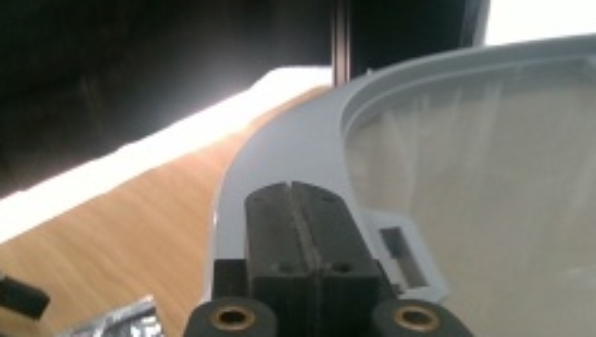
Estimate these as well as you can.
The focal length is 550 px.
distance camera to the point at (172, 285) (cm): 45.3
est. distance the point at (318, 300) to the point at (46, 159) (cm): 142.1
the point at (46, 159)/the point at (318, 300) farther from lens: point at (46, 159)
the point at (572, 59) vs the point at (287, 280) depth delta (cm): 12.8
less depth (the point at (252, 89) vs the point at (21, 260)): point at (21, 260)
